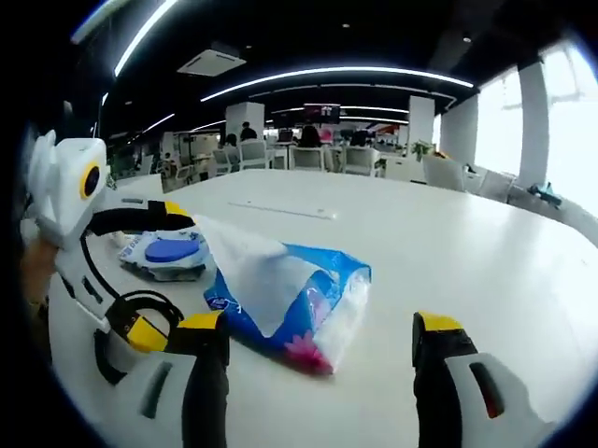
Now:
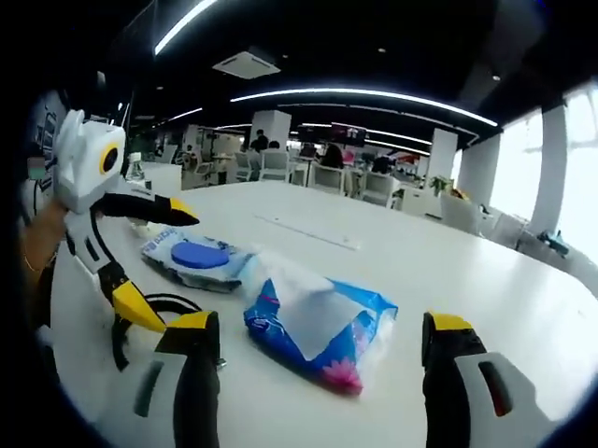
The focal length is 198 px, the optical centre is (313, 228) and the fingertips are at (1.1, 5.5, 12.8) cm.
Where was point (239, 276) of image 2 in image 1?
[204, 260]
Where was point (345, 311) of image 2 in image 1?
[298, 275]
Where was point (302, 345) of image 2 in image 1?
[258, 320]
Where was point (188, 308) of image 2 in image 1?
[160, 301]
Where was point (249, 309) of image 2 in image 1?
[207, 290]
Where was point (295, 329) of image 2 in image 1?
[248, 302]
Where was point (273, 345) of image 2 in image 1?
[232, 324]
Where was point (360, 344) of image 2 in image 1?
[317, 312]
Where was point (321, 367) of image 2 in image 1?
[283, 344]
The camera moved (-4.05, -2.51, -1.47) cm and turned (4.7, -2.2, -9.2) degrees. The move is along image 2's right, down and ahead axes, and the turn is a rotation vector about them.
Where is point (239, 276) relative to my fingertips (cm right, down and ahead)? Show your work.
Same point in image 1: (204, 260)
Lens distortion: too large to triangulate
Depth ≈ 24.2 cm
Right of the camera ≈ -9.7 cm
Down from the camera ≈ 6.4 cm
Offset = (right, down, depth) − fingertips = (-9.7, 6.4, 24.2) − (1.1, 5.5, 12.8) = (-10.8, 0.9, 11.4) cm
If I closed now, would that point be between the fingertips? no
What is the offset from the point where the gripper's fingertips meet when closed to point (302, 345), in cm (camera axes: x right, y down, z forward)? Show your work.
Same point in image 1: (258, 320)
Lens distortion: too large to triangulate
Depth ≈ 14.6 cm
Right of the camera ≈ -1.0 cm
Down from the camera ≈ 10.0 cm
Offset = (right, down, depth) − fingertips = (-1.0, 10.0, 14.6) − (1.1, 5.5, 12.8) = (-2.1, 4.5, 1.8) cm
If I closed now, would that point be between the fingertips? no
